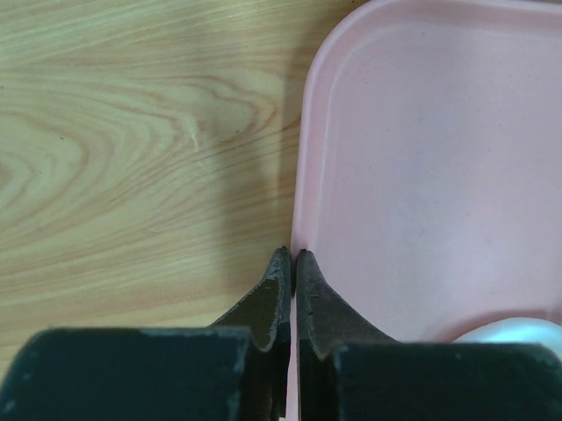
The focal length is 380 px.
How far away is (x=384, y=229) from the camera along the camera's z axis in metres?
0.149

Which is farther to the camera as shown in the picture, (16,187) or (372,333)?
(16,187)

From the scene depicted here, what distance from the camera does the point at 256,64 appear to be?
131 millimetres

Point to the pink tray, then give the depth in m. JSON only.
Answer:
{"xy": [490, 132], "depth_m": 0.136}

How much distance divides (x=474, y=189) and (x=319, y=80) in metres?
0.073

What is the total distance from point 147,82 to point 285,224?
72mm

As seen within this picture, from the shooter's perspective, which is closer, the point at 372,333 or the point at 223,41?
the point at 372,333

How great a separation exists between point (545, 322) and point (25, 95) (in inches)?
8.93

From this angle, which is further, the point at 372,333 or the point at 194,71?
the point at 194,71

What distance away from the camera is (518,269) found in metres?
0.154

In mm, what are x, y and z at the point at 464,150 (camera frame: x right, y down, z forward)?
(68, -22, 138)

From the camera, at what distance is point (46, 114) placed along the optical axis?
5.41 inches

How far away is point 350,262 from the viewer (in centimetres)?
15.4

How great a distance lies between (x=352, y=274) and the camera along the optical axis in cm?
15.6

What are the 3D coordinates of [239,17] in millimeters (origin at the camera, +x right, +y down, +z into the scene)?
(-14, -64, 126)

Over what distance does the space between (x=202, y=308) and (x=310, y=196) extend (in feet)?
0.224

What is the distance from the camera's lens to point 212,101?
0.135m

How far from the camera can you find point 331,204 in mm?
145
